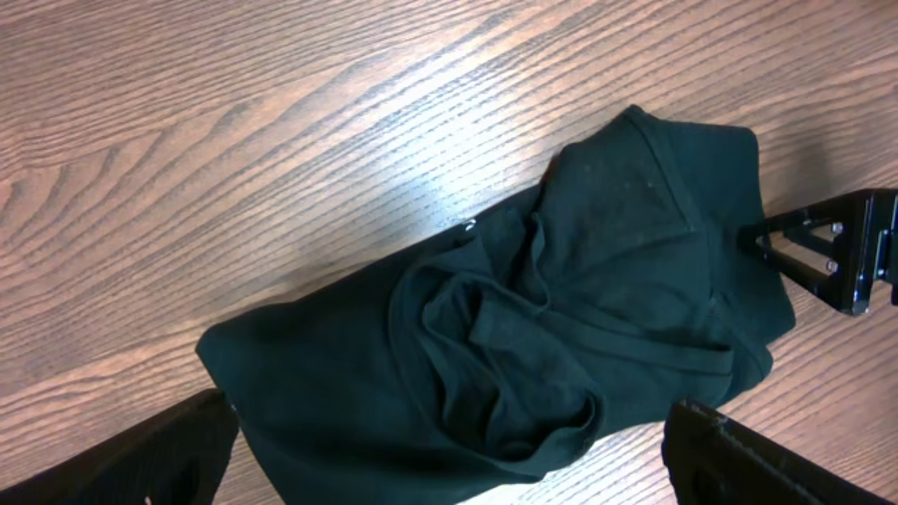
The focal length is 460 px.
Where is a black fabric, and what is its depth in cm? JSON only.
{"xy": [425, 385], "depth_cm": 26.4}
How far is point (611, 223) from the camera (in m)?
0.284
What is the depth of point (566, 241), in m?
0.290
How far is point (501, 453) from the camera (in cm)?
26.7
